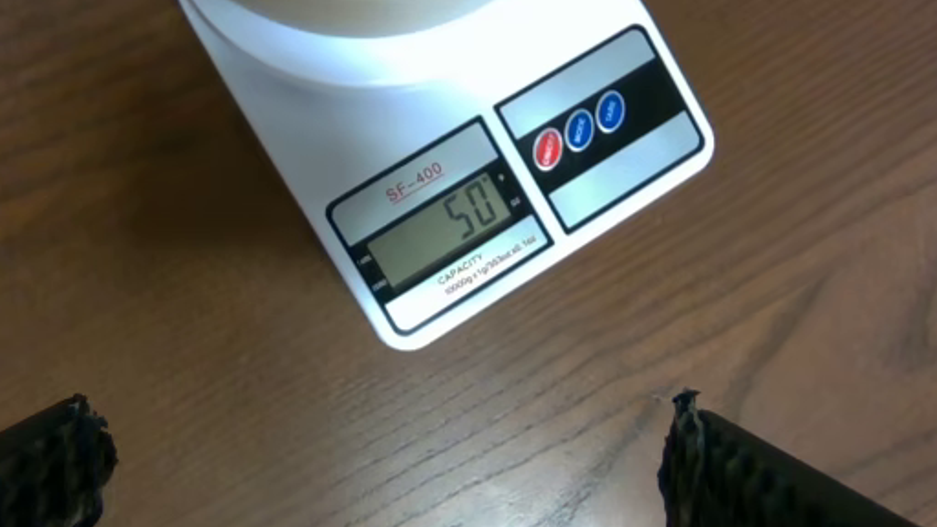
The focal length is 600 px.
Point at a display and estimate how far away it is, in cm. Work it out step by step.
Location: (469, 211)
Edges: (380, 264), (499, 196)
Size in the image = √((499 - 380)² + (264 - 196)²) = 137 px
Actual size ≈ 5.0 cm
Depth = focal length × actual size / size in the image = 600 × 5.0 / 137 = 21.9 cm
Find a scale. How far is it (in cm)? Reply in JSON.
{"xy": [473, 139], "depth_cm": 21.7}
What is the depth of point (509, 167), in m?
0.22
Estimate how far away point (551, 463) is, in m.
0.23
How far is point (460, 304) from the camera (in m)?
0.22
